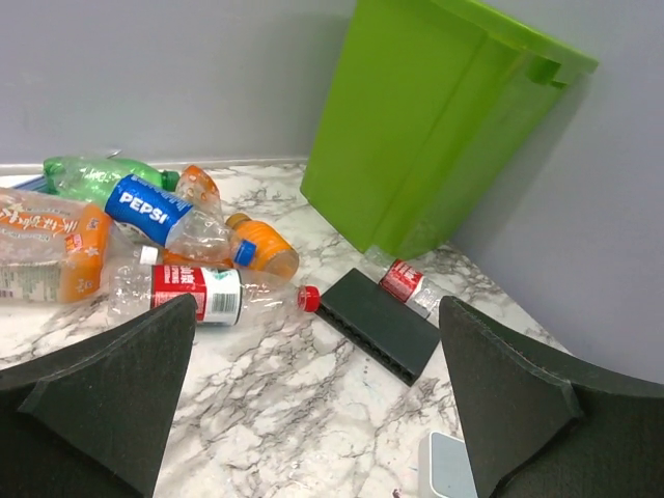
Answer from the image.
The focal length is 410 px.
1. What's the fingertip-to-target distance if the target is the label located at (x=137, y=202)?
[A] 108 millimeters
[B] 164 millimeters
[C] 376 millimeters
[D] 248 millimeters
C
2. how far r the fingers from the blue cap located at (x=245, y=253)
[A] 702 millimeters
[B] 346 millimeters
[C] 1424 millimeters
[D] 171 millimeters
B
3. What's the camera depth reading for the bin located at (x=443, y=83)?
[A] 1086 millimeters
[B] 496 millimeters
B
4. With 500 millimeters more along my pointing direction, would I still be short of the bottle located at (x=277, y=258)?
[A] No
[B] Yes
A
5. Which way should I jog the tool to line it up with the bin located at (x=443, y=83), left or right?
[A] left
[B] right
B
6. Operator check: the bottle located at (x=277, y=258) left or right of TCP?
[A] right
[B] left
B
